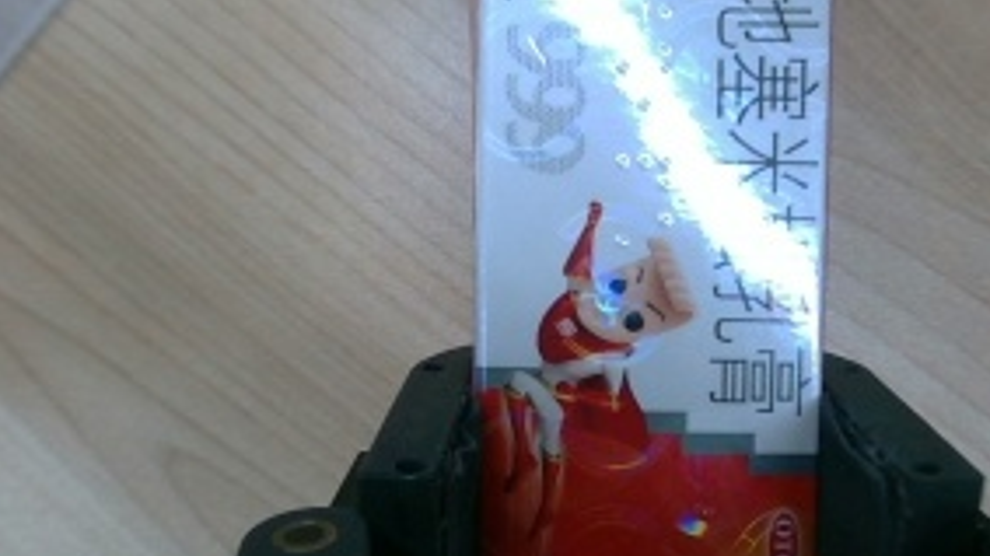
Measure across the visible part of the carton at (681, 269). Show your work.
Actual size ≈ 4.0 cm
Opposite edges: (481, 269), (820, 269)
Apparent size = 820 - 481 = 339 px
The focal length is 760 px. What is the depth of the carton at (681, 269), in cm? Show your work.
Distance from the camera = focal length * actual size / apparent size = 760 * 4.0 / 339 = 9.0 cm
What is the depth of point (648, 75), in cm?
8.7
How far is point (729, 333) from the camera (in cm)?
8.9
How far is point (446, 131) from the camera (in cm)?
14.3
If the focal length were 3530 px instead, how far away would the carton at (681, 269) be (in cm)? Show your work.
Distance from the camera = focal length * actual size / apparent size = 3530 * 4.0 / 339 = 41.7 cm
